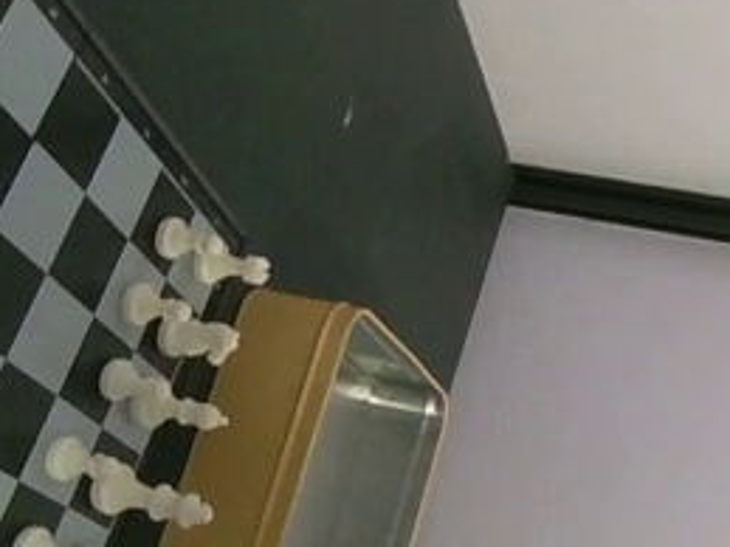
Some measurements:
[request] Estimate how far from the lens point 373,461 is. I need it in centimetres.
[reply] About 68.0cm from the camera.
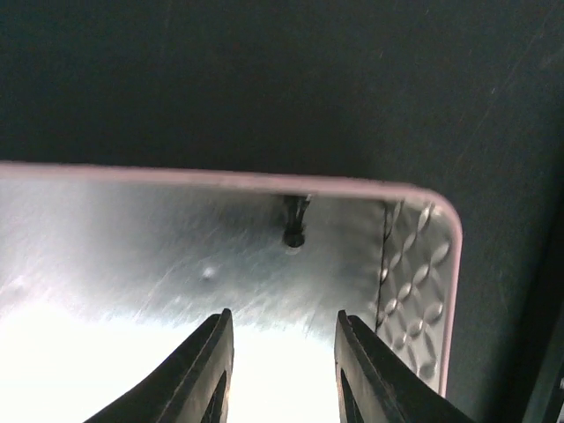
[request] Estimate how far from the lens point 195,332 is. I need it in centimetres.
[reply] About 8.1cm from the camera.
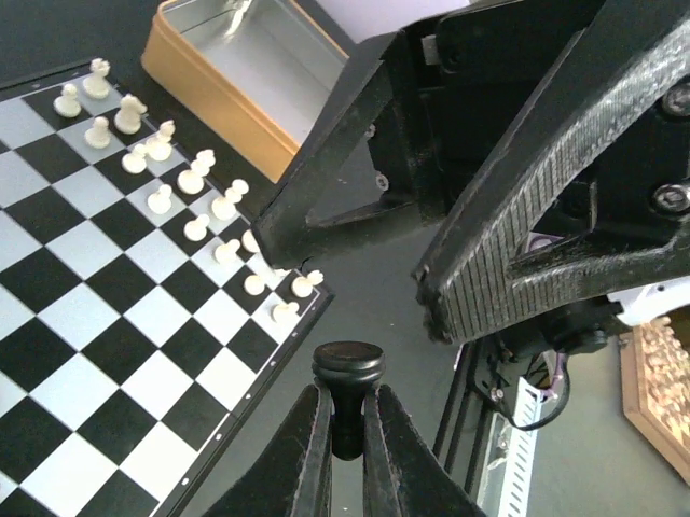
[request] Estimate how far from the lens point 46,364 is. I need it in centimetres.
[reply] About 23.6cm from the camera.
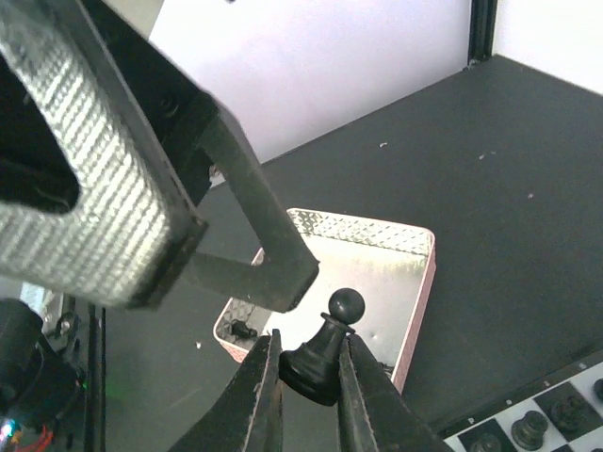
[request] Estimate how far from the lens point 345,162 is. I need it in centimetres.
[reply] About 53.8cm from the camera.
